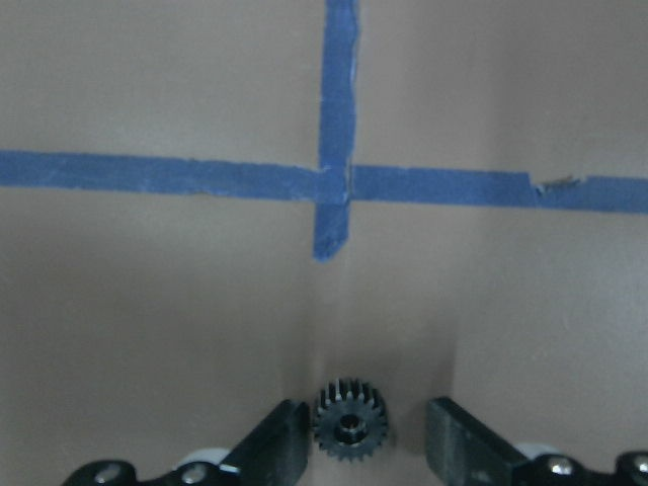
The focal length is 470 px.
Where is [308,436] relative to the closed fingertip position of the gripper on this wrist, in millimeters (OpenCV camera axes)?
(-18, 1, -17)

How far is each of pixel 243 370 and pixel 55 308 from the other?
5.8 centimetres

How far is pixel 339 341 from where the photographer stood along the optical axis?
0.140 meters

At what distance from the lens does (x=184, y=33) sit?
4.88 inches

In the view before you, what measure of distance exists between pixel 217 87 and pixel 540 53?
8.8cm

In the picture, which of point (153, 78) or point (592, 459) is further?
point (592, 459)

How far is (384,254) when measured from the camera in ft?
0.446

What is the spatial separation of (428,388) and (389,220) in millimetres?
54

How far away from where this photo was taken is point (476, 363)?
0.468 feet

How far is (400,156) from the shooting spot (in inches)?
5.15

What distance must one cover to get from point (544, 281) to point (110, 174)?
128mm

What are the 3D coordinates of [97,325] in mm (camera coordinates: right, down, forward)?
(-68, 25, 138)

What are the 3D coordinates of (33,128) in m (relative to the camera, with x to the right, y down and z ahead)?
(-0.081, -0.031, 0.128)

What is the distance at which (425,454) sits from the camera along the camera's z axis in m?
0.148

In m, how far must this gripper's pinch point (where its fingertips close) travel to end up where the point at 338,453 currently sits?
0.023

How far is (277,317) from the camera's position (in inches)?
5.46

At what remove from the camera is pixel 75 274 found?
135 millimetres

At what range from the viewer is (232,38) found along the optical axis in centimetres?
12.5

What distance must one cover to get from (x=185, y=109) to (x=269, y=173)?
0.093 ft

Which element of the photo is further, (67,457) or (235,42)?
(67,457)

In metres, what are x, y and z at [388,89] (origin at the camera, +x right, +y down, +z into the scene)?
(0.016, -0.042, 0.128)

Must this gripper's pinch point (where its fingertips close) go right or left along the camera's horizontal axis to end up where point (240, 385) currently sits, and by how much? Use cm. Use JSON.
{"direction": "left", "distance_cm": 3.9}
